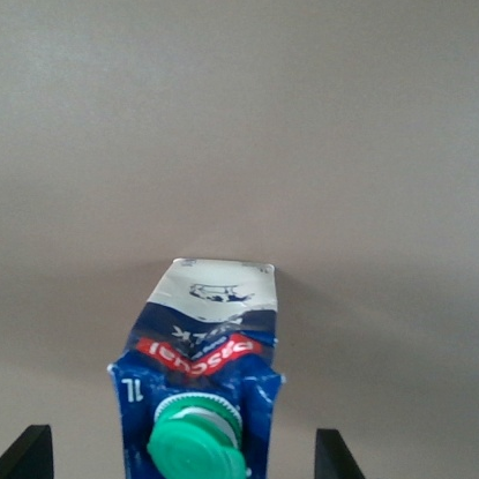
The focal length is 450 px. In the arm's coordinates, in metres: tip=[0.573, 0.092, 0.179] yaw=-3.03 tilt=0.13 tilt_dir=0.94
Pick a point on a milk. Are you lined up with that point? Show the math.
Milk: pixel (197, 380)
Spot straight below the gripper: (188, 439)
Error right in the image ≈ 0.003 m
Error up in the image ≈ 0.022 m
Image right, in the arm's axes = (cos(yaw), sin(yaw)) = (cos(-3.03), sin(-3.03)) = (-0.994, -0.111)
Image up, in the arm's axes = (-sin(yaw), cos(yaw)) = (0.111, -0.994)
Move = error right · image right + error up · image up = 0.003 · (-0.994, -0.111) + 0.022 · (0.111, -0.994) = (-0.001, -0.022) m
Goal = tip + move = (0.573, 0.092) + (-0.001, -0.022) = (0.572, 0.070) m
Distance to move = √((-0.001)² + (-0.022)²) = 0.022 m
Lined up (within 0.02 m)? 0.022 ≥ 0.02, so no
